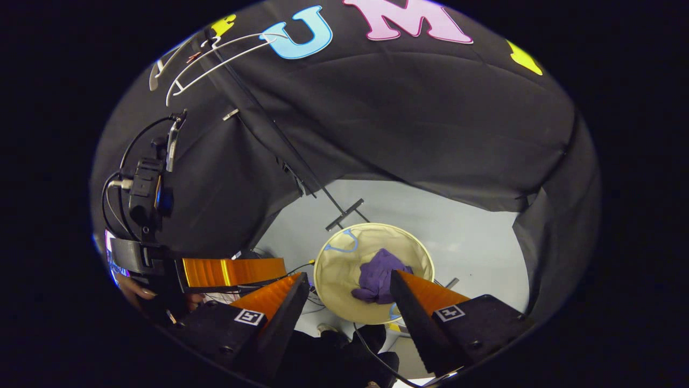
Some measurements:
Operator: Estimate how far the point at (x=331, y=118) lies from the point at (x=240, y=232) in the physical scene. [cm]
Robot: 138.5cm
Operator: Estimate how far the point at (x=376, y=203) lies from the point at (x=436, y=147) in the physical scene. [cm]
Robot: 58.6cm
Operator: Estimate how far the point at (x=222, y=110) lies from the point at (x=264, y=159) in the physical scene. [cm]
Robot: 49.1cm
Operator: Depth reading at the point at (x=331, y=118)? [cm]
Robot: 70.7cm
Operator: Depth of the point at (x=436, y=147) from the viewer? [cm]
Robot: 61.0cm
